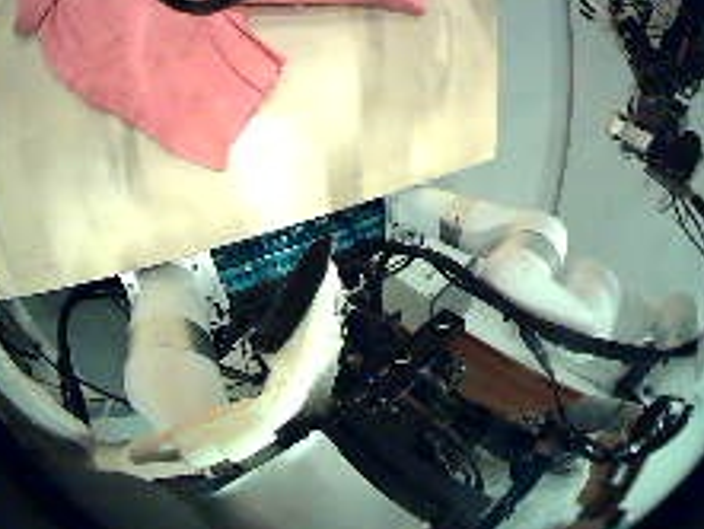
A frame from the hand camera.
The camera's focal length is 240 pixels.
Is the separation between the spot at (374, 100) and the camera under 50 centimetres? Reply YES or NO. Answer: YES.
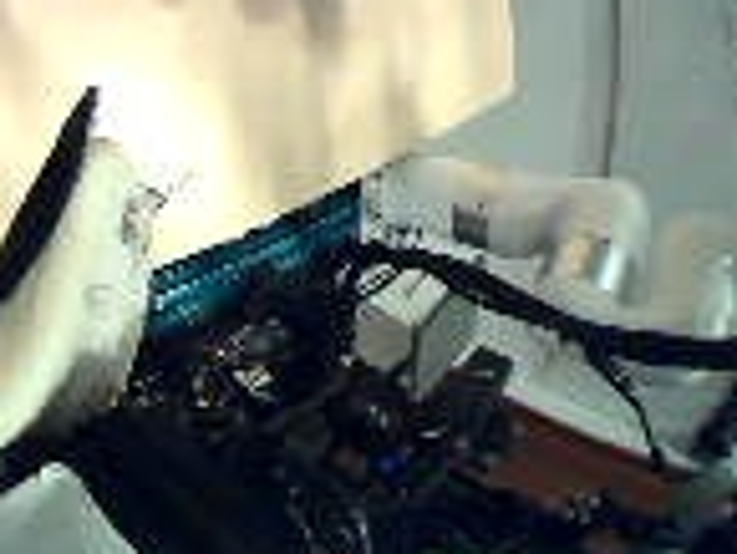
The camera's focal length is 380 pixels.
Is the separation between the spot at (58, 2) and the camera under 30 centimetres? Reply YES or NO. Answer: YES.
